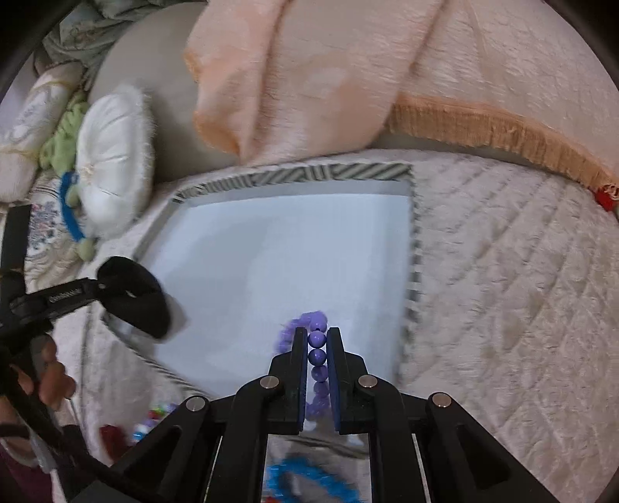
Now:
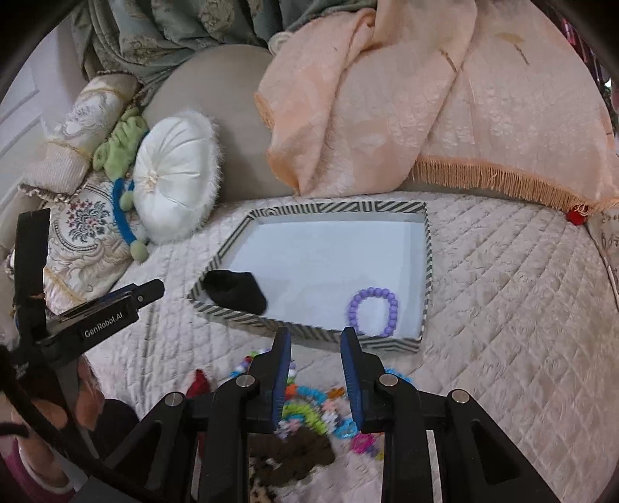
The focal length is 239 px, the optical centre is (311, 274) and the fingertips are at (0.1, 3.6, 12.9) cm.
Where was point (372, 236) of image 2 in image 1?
[326, 219]
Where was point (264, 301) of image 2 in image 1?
[169, 320]
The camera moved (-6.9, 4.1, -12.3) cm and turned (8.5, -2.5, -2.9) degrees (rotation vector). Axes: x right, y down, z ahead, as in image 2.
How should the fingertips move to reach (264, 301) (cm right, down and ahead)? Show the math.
In image 1: (169, 320)
Lens distortion: too large to triangulate
Depth ≈ 31.7 cm
Right of the camera = (x − centre x) × depth ÷ focal length = (264 − 311) × 31.7 ÷ 239 = -6.2 cm
Down from the camera = (y − centre y) × depth ÷ focal length = (301 − 274) × 31.7 ÷ 239 = 3.6 cm
Offset = (right, down, depth) − fingertips = (-6.2, 3.6, 31.7) − (0.1, 3.6, 12.9) = (-6.3, 0.0, 18.8) cm
Between the fingers? no
